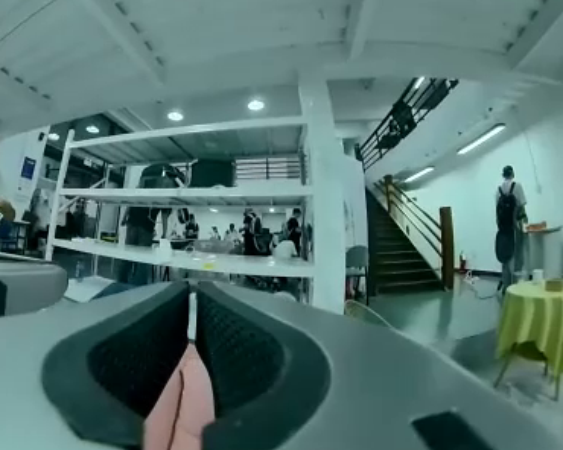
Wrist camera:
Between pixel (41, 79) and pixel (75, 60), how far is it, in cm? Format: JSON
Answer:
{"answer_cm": 73}
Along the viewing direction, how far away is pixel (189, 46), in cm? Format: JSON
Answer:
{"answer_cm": 157}
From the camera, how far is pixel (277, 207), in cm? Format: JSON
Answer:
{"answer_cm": 190}
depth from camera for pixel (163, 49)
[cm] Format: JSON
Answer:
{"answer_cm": 152}
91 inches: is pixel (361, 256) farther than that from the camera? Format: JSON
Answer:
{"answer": true}
